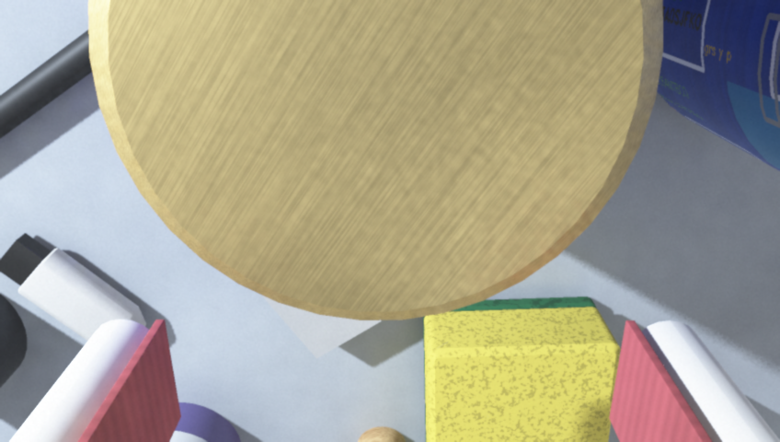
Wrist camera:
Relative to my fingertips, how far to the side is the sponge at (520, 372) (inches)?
It comes to 1.5 inches to the right.
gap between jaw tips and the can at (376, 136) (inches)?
Around 1.9 inches to the can at (376, 136).
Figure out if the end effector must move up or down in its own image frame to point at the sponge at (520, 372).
Should be down.
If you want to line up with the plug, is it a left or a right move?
Should be left.
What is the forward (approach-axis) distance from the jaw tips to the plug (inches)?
Roughly 3.4 inches.
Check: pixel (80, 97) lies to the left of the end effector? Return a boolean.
True
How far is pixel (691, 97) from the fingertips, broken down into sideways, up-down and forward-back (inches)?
Head 2.9 inches to the right, 1.4 inches up and 2.5 inches forward.
